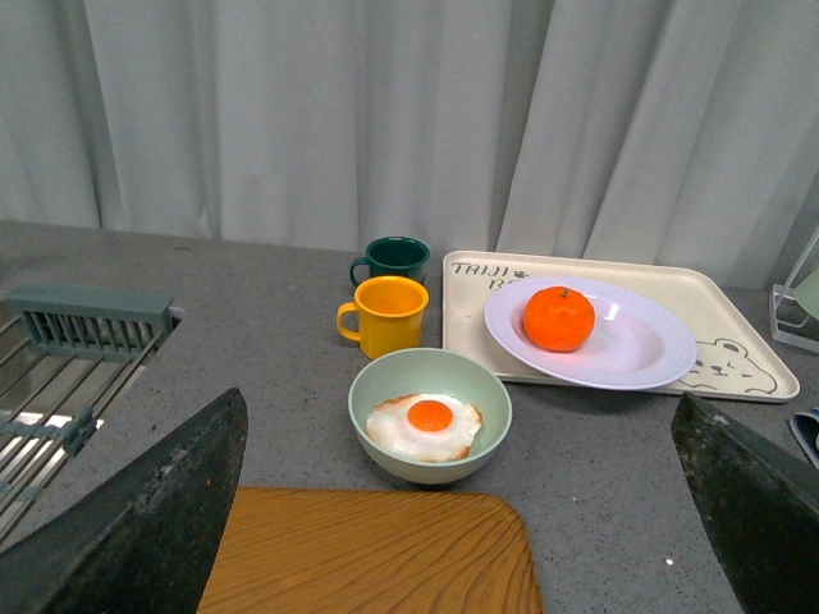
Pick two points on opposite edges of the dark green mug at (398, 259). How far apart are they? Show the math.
True span ≈ 9.1 cm
Opposite edges: (352, 262), (428, 258)
Span in the image = √((428 − 352)² + (262 − 258)²) = 76 px
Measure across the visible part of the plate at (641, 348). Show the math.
True span ≈ 22.7 cm
Opposite edges: (487, 303), (694, 362)
Span in the image = √((694 − 487)² + (362 − 303)²) = 215 px
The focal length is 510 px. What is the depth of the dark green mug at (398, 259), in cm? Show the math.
Depth = focal length × true span ÷ span in the image = 510 × 9.1 ÷ 76 = 61.1 cm
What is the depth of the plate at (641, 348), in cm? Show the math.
Depth = focal length × true span ÷ span in the image = 510 × 22.7 ÷ 215 = 53.8 cm
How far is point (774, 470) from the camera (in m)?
0.08
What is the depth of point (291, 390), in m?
0.51
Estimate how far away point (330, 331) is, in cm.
59.2
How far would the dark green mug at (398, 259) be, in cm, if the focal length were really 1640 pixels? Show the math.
Depth = focal length × true span ÷ span in the image = 1640 × 9.1 ÷ 76 = 196.4 cm
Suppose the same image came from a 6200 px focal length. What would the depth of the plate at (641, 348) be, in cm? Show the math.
Depth = focal length × true span ÷ span in the image = 6200 × 22.7 ÷ 215 = 654.6 cm
